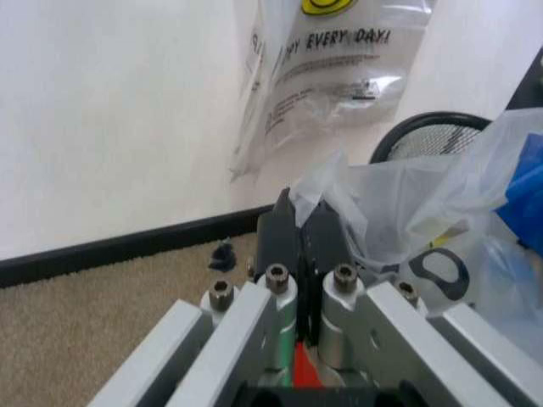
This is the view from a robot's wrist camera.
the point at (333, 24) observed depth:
15.4 in
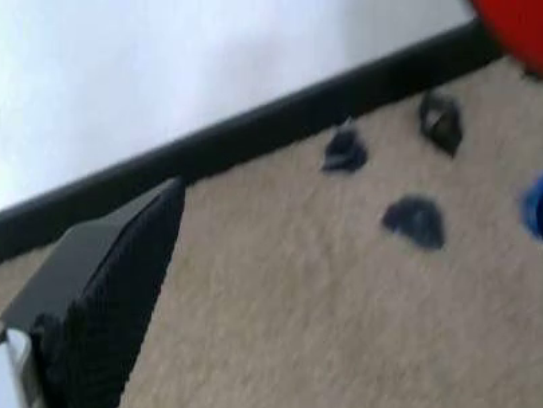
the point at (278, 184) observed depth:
19.0 in
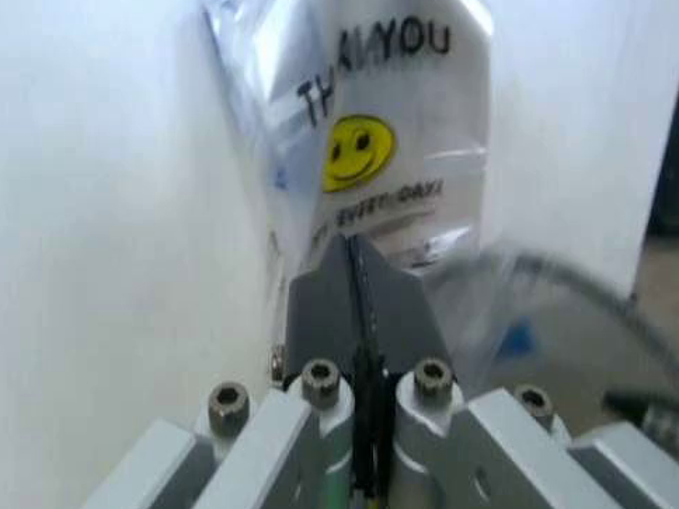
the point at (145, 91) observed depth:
16.5 in
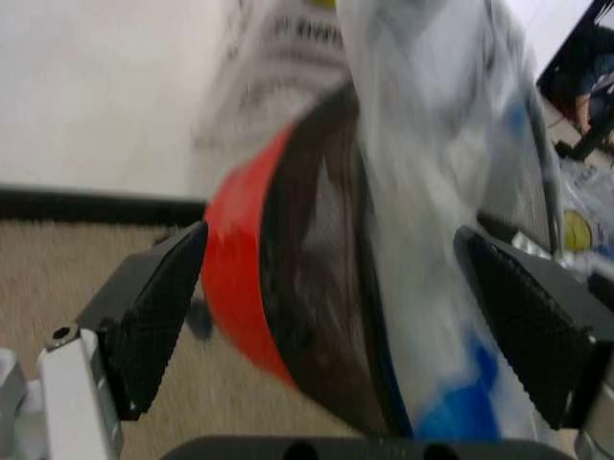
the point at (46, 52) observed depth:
13.4 in
